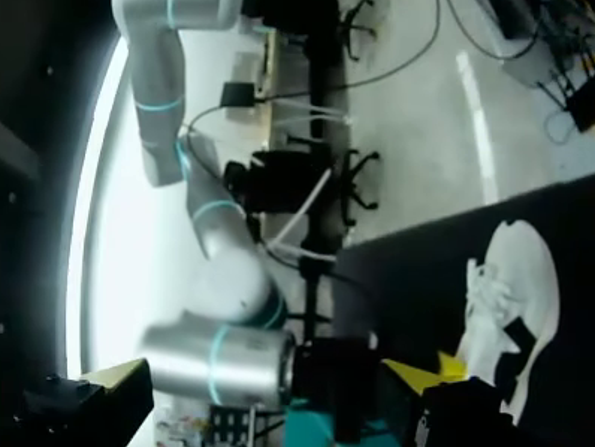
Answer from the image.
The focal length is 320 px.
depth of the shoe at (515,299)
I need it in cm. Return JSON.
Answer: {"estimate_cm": 28.6}
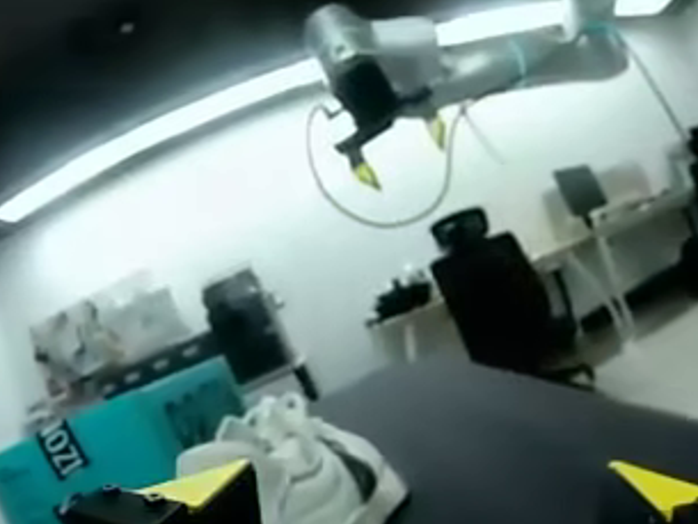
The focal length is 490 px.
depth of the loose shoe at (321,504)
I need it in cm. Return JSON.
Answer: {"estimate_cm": 20.7}
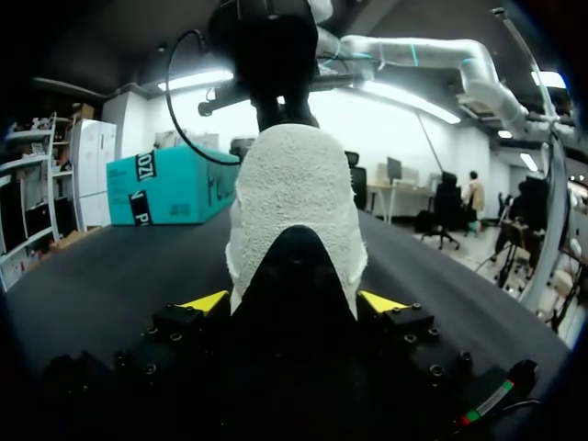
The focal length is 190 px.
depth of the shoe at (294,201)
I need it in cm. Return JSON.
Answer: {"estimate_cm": 7.8}
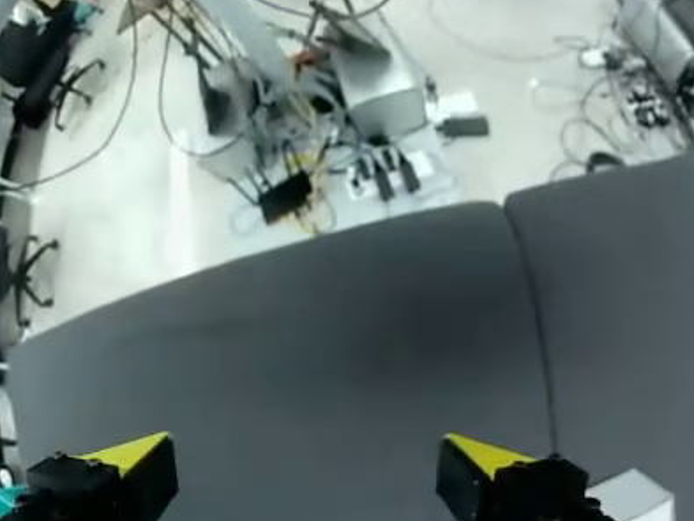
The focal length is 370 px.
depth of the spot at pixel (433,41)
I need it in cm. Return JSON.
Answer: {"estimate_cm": 138.9}
